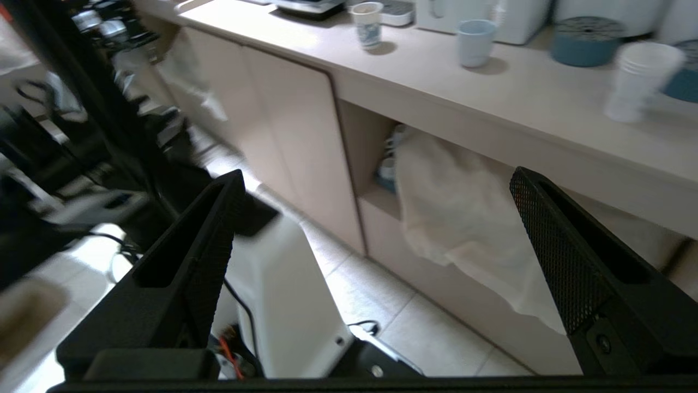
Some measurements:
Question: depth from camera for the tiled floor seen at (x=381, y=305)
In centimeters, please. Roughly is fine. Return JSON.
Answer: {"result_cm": 136}

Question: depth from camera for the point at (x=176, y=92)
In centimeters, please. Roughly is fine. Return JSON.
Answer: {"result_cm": 221}

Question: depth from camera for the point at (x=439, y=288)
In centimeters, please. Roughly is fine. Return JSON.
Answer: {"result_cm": 120}

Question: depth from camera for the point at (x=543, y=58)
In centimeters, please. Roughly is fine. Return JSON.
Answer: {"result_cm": 73}

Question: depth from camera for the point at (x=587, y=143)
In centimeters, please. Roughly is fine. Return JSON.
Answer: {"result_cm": 54}

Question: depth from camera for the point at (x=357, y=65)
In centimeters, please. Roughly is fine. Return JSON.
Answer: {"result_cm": 83}

